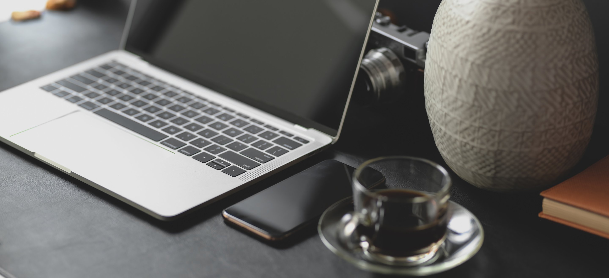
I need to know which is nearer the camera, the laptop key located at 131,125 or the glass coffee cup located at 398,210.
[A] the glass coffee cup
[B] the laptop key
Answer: [A] the glass coffee cup
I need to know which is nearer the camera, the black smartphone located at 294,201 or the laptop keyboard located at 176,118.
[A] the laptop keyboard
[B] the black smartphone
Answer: [B] the black smartphone
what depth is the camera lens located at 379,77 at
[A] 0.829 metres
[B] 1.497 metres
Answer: [A] 0.829 metres
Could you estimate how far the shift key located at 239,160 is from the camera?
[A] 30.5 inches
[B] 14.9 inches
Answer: [A] 30.5 inches
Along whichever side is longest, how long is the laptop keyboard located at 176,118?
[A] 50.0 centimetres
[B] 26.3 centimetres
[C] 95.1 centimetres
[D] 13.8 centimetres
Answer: [B] 26.3 centimetres
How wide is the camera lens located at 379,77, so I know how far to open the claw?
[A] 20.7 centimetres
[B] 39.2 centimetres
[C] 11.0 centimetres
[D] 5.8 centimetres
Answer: [D] 5.8 centimetres
